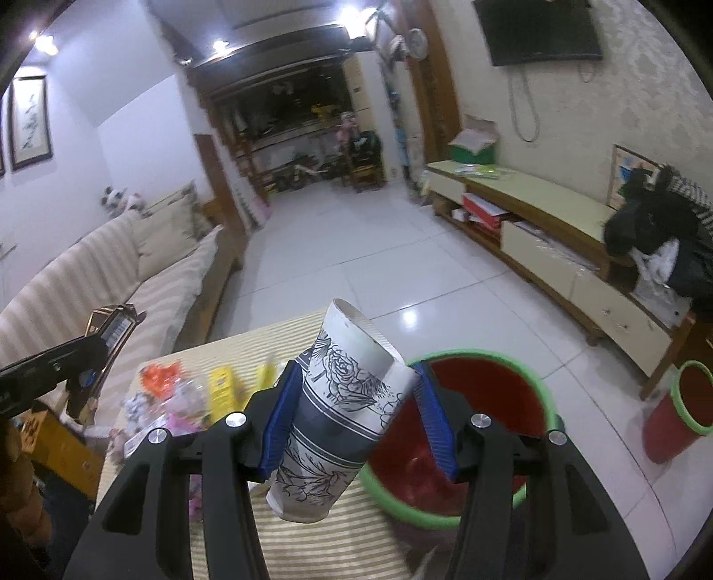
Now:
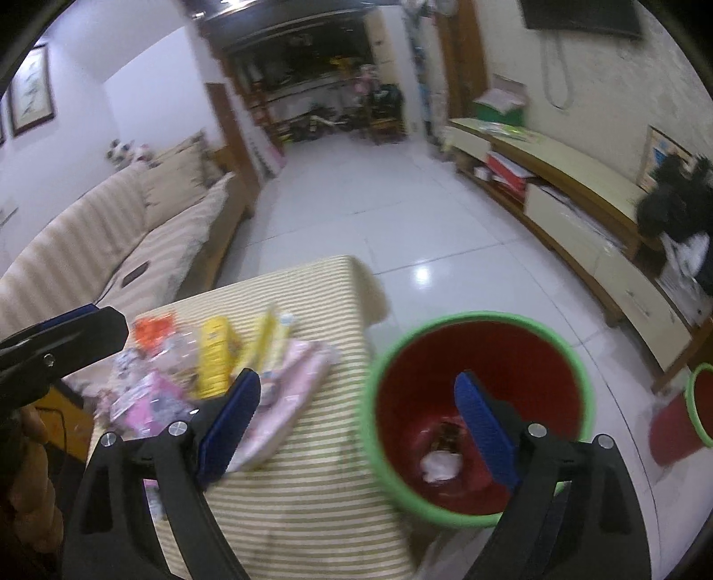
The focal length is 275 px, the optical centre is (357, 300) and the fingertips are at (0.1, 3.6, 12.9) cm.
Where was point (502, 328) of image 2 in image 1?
[473, 362]
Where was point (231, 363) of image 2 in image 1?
[238, 406]
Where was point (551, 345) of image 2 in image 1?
[518, 375]
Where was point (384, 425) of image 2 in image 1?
[376, 453]
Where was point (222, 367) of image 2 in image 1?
[232, 409]
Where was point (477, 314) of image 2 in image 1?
[451, 351]
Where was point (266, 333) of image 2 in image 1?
[266, 380]
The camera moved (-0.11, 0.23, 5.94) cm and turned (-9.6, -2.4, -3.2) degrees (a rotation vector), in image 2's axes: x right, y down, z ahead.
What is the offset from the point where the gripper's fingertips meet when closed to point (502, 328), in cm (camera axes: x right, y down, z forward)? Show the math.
Same point in image 1: (473, 362)
Lens distortion: too large to triangulate
Depth ≈ 30.4 cm
Right of the camera ≈ 18.0 cm
Down from the camera ≈ 3.4 cm
Offset = (right, down, depth) - fingertips = (18.0, 3.4, 30.4) - (0.1, 3.6, 12.9) = (17.9, -0.2, 17.5) cm
Between the fingers? no
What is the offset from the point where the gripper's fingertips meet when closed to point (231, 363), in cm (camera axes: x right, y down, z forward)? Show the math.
Same point in image 1: (238, 406)
Lens distortion: too large to triangulate
Depth ≈ 30.7 cm
Right of the camera ≈ -15.5 cm
Down from the camera ≈ 7.8 cm
Offset = (right, down, depth) - fingertips = (-15.5, 7.8, 30.7) - (0.1, 3.6, 12.9) = (-15.6, 4.2, 17.8) cm
Between the fingers? no
